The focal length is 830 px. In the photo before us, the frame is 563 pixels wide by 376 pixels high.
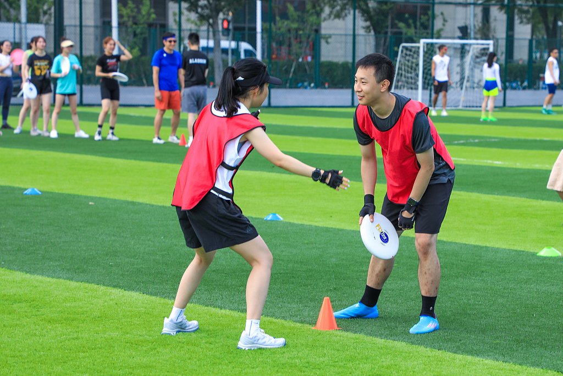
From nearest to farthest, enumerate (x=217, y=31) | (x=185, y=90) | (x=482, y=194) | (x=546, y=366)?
(x=546, y=366)
(x=482, y=194)
(x=185, y=90)
(x=217, y=31)

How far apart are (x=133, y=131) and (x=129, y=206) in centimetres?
1042

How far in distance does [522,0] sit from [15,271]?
1917 inches

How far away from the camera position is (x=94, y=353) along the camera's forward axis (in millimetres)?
4703

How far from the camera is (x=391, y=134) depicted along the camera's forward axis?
509cm

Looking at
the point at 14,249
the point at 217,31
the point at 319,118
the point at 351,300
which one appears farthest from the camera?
the point at 217,31

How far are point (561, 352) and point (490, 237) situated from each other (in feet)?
11.2

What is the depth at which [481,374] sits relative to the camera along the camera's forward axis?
14.3 ft

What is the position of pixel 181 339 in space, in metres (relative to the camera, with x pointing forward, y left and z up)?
(5.00, 0.60, -0.91)

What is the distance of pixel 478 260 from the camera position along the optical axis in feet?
23.5

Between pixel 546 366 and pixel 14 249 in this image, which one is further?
pixel 14 249

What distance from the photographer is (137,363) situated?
4.55 meters

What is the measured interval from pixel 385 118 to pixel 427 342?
1.39 meters

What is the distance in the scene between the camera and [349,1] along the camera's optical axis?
48.0 meters

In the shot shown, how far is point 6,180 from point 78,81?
61.2ft

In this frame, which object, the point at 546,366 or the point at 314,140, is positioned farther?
the point at 314,140

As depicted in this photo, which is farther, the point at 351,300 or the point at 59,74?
the point at 59,74

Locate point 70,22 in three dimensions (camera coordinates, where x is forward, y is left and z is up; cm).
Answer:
(4675, 1196, 933)

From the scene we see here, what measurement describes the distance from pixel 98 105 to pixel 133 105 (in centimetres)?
126

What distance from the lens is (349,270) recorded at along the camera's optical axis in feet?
22.5

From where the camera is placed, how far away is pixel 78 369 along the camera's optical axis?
14.6 ft

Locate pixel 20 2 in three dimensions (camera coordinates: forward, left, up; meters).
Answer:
(43.53, 13.77, 9.76)

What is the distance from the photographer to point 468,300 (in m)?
5.94
